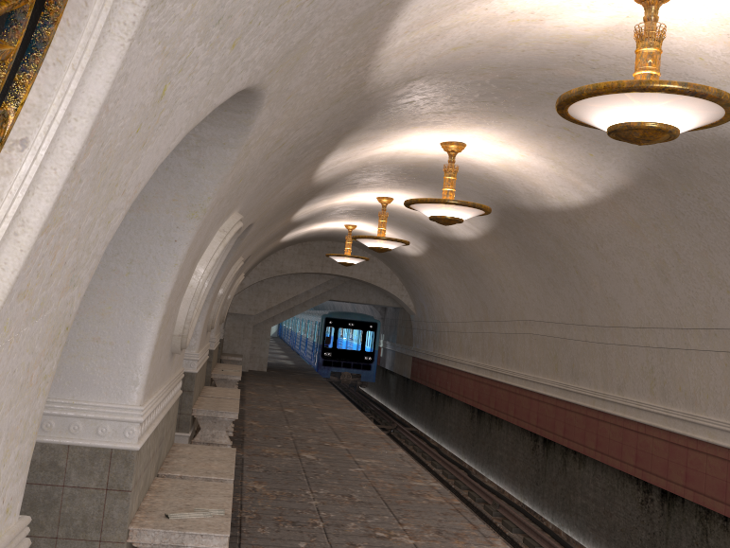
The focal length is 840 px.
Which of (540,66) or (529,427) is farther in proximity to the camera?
(529,427)

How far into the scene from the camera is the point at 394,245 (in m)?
14.2

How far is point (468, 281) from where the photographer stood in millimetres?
17353

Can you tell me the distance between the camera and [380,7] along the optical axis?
4026 millimetres

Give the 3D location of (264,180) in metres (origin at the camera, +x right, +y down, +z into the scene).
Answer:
(-0.82, -0.77, 6.81)

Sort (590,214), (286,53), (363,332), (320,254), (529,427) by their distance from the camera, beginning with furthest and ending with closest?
(363,332) → (320,254) → (529,427) → (590,214) → (286,53)

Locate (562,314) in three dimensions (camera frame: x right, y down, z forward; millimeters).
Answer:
(3026, 619, 12990)

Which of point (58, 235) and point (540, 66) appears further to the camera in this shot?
point (540, 66)

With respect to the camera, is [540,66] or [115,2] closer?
[115,2]

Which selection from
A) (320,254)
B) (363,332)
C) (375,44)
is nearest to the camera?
(375,44)

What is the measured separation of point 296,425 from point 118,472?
9367 millimetres

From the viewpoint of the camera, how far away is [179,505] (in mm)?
5730

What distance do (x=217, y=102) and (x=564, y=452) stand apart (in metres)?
11.4

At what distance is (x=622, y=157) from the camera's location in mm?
8235

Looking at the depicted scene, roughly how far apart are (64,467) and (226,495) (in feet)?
4.99

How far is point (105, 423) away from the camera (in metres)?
5.01

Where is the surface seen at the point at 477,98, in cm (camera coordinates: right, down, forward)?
(103, -160, 763)

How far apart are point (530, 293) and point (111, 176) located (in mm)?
12423

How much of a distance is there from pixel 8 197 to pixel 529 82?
6291 millimetres

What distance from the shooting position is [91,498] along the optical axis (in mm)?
4988

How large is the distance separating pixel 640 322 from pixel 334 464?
426cm

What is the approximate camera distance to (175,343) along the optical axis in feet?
21.0

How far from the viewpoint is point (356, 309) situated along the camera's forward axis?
37.1 metres
